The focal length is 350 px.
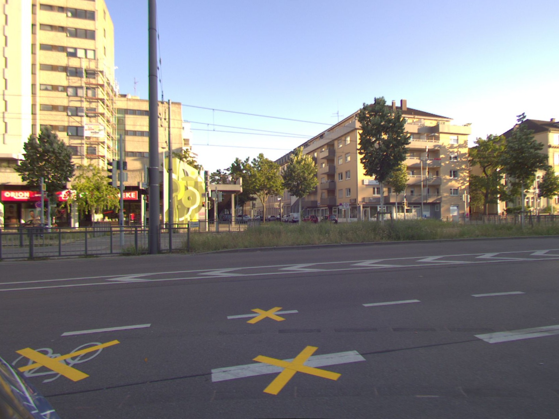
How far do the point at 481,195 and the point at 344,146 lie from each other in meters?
28.1

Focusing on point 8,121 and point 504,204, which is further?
point 504,204

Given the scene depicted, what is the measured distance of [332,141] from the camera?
61310 millimetres

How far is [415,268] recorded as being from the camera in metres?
8.06

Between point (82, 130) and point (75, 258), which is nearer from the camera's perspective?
point (75, 258)

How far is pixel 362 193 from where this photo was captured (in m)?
52.4

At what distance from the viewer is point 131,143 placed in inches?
2380

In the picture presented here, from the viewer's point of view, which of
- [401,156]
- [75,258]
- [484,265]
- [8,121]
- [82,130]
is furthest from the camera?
[82,130]

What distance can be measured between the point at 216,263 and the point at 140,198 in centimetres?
3595

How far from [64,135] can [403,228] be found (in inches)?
2045

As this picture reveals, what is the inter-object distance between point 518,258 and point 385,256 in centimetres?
353

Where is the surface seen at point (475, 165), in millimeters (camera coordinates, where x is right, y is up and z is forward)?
(36657, 7919, 63311)

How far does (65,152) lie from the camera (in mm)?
23545

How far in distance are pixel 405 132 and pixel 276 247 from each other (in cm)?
771

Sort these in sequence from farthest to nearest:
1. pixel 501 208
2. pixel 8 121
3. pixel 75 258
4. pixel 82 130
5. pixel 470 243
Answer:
pixel 501 208 > pixel 82 130 > pixel 8 121 > pixel 470 243 > pixel 75 258

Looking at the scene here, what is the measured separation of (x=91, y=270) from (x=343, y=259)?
6628 mm

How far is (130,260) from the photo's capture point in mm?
10682

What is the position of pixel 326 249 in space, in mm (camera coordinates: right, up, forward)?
(1672, -1387, 12373)

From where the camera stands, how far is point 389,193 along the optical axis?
54.0m

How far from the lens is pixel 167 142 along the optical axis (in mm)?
61880

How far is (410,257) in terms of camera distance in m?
9.86

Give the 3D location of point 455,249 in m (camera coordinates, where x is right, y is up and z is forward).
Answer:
(5.90, -1.32, 11.39)

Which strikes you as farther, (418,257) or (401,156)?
(401,156)
